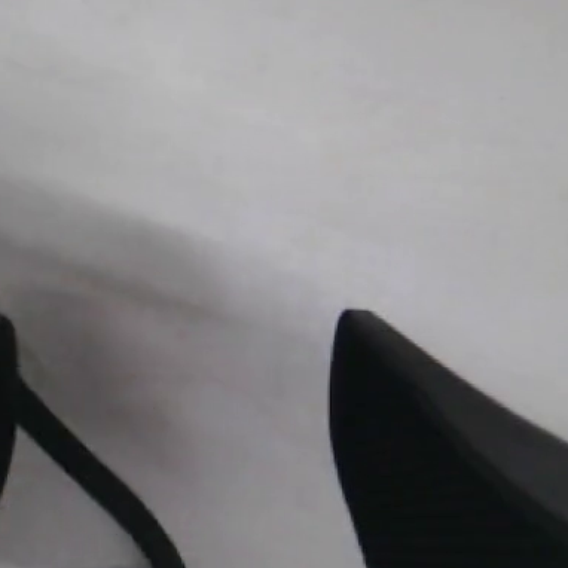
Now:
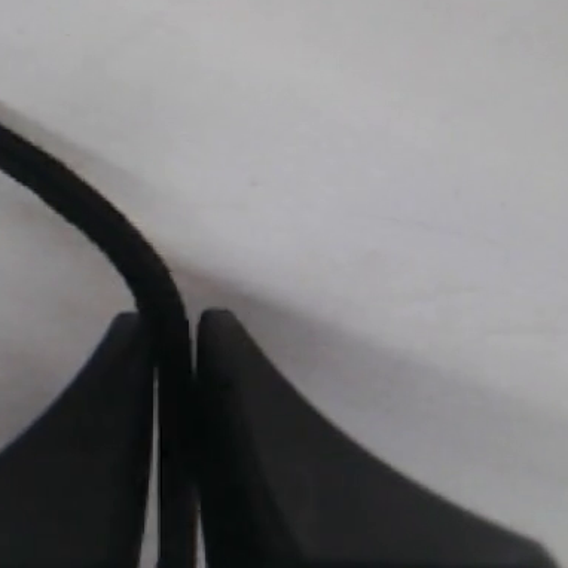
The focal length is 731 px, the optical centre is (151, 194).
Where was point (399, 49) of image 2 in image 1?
out of view
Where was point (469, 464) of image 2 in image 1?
out of view
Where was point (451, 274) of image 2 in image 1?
out of view
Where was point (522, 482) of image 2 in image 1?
out of view
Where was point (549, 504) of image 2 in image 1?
out of view
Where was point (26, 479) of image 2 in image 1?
on the gripper
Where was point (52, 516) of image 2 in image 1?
on the gripper
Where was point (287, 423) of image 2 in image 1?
on the gripper
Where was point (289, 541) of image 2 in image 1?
on the gripper
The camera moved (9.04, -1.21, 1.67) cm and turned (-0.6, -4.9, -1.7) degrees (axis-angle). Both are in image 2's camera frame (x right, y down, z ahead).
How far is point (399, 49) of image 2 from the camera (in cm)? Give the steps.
Same point in image 1: out of view, so can't triangulate
Depth ≈ 16.5 cm
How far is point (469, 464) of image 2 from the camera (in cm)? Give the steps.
Same point in image 1: out of view, so can't triangulate
Depth ≈ 17.4 cm
